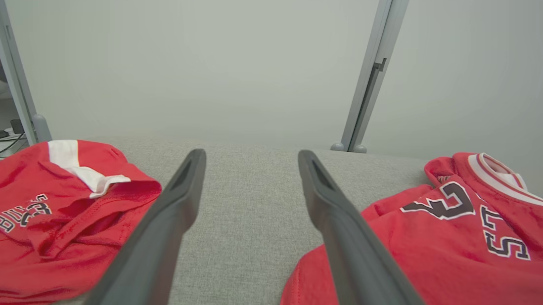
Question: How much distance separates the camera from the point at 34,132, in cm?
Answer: around 77.2 cm

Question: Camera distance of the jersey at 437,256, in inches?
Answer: around 7.9 in

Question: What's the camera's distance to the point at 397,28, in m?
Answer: around 0.599 m

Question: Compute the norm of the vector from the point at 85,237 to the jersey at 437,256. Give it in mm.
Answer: around 294 mm

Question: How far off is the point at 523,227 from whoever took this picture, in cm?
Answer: around 27.1 cm

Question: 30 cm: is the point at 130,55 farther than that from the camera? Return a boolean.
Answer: true

